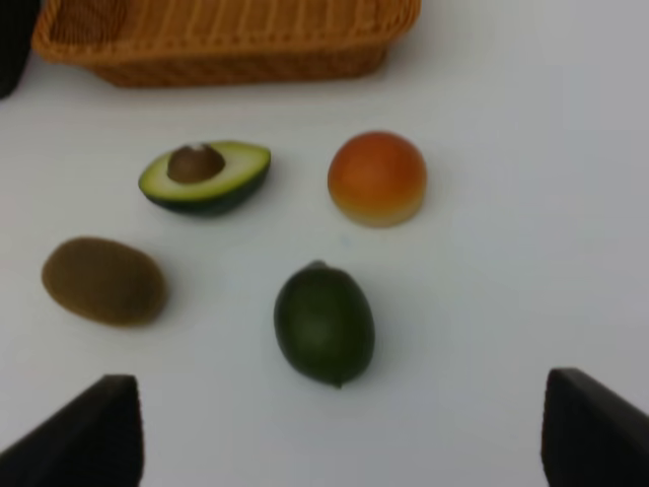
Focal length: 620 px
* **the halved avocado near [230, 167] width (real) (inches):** 1.8
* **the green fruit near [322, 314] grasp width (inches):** 2.1
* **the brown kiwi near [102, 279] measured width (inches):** 1.9
